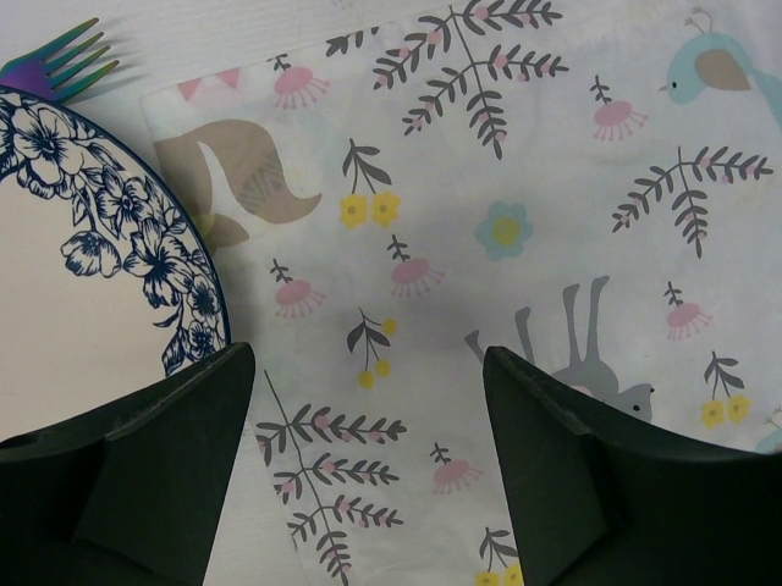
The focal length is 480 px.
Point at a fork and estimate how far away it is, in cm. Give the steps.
Location: (37, 72)
Endpoints: (46, 45), (73, 96)
Size in the image = √((73 − 46)² + (96 − 45)²) = 58 px
Physical size ≈ 2.3 cm
Distance from the camera = focal length × physical size ÷ size in the image = 480 × 2.3 ÷ 58 = 19.0 cm
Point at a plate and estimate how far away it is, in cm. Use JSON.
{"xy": [113, 299], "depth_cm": 21.7}
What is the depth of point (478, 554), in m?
0.243
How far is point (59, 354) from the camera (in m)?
0.221
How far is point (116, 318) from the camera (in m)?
0.218
